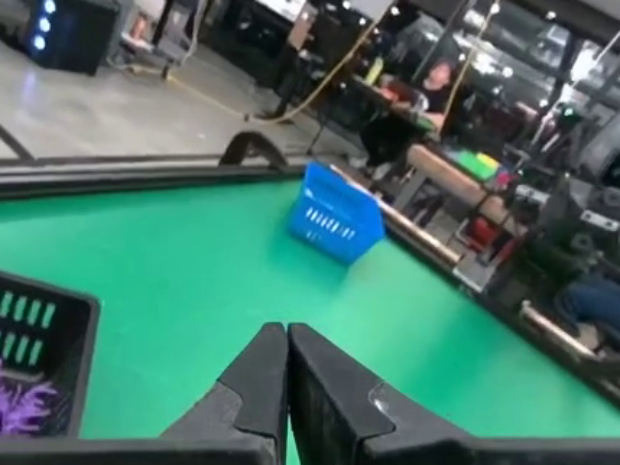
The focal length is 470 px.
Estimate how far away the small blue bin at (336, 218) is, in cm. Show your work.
Physical size ~ 11.2 cm
Edges: (299, 194), (379, 240)
Apparent size = sqrt((379 - 299)**2 + (240 - 194)**2) = 92 px
Depth = focal length * physical size / apparent size = 470 * 11.2 / 92 = 57.2 cm
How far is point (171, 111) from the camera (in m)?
3.94
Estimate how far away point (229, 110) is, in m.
4.96
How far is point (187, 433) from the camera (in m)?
0.06
